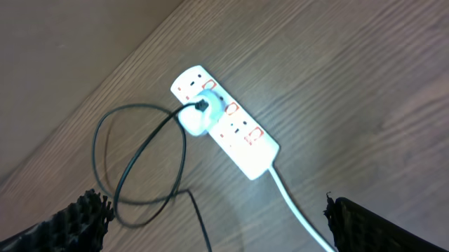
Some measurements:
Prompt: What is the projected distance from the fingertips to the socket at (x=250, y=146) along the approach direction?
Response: ~226 millimetres

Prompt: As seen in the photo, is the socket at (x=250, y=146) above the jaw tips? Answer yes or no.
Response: Yes

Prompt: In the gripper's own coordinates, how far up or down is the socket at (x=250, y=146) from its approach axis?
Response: 100 millimetres down

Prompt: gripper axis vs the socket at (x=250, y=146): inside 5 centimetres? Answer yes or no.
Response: No

